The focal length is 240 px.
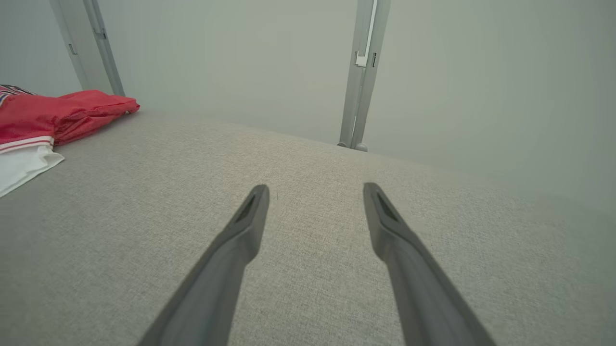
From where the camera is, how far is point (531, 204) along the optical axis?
328mm

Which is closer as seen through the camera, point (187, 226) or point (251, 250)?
point (251, 250)

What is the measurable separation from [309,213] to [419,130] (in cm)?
53.9

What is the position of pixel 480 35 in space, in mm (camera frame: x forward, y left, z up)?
(519, -394, 312)

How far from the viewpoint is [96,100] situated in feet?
1.389

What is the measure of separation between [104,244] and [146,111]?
42.1 centimetres

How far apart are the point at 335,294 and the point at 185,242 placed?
148 millimetres

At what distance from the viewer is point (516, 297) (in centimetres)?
20.1

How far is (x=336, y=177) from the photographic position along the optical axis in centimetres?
33.7

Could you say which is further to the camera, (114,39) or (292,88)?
(114,39)

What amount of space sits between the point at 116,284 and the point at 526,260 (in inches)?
15.41

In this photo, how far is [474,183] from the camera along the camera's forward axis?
14.46 inches

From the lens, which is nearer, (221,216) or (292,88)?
(221,216)

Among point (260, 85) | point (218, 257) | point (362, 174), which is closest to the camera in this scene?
point (218, 257)

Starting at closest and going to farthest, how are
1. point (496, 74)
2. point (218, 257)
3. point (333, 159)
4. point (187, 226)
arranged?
point (218, 257), point (187, 226), point (333, 159), point (496, 74)

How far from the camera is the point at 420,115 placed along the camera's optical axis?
2.132ft

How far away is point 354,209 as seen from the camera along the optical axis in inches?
11.00

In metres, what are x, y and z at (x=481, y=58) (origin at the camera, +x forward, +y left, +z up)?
(0.539, -0.410, 0.268)

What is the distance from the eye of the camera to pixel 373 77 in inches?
25.48

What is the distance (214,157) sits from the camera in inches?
14.18

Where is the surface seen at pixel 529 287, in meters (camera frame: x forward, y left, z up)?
(0.210, -0.207, -0.107)

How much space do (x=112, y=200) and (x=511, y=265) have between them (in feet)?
1.441

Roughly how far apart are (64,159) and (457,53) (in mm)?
797
